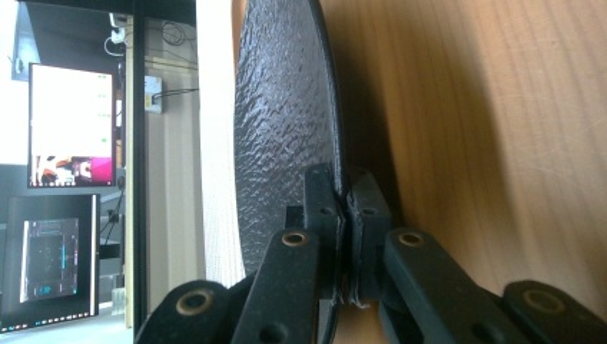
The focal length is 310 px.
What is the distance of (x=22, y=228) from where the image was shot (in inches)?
56.51

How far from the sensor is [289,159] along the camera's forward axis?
6.90 inches

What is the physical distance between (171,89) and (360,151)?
1.560m

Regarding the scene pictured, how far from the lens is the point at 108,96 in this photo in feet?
5.341

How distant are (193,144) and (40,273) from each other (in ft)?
3.036

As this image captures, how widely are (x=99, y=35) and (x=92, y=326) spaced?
1.417m

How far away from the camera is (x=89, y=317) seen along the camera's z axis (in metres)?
1.470

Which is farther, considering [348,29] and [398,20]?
[348,29]

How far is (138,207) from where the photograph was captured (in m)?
1.073

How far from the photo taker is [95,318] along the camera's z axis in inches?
56.42

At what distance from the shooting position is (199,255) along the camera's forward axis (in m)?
1.424

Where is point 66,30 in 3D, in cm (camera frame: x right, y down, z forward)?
(-120.6, -71.5, 156.9)

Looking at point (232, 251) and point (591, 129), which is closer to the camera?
point (591, 129)

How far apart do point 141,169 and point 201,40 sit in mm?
748

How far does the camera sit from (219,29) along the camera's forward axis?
406mm

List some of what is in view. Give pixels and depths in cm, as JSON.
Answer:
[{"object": "plate", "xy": [287, 129], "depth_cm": 17.7}, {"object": "tray", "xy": [288, 105], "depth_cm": 17.3}]

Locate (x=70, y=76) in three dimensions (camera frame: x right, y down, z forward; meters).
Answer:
(-1.175, -0.477, 1.555)

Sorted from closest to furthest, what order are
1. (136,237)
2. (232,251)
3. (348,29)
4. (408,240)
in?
(408,240) → (348,29) → (232,251) → (136,237)
